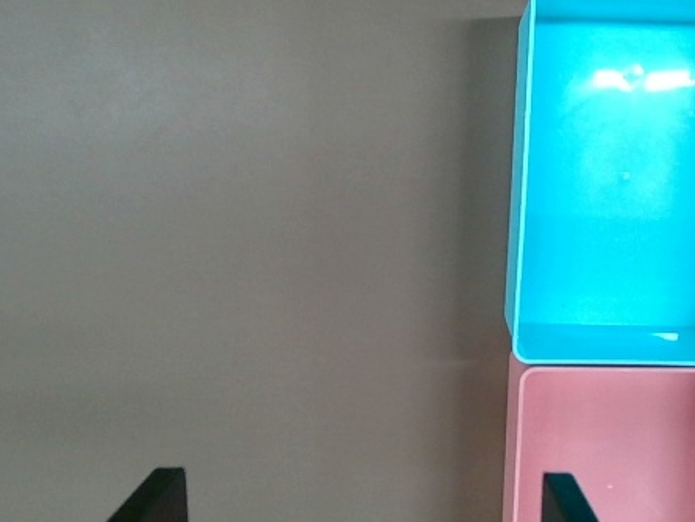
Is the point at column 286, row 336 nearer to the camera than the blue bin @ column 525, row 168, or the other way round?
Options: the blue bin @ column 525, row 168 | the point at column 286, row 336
the blue bin @ column 525, row 168
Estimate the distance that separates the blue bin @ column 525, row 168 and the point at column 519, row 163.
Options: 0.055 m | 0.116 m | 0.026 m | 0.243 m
0.026 m
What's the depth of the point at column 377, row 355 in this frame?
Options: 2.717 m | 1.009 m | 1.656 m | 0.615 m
0.615 m
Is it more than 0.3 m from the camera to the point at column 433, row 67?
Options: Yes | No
Yes
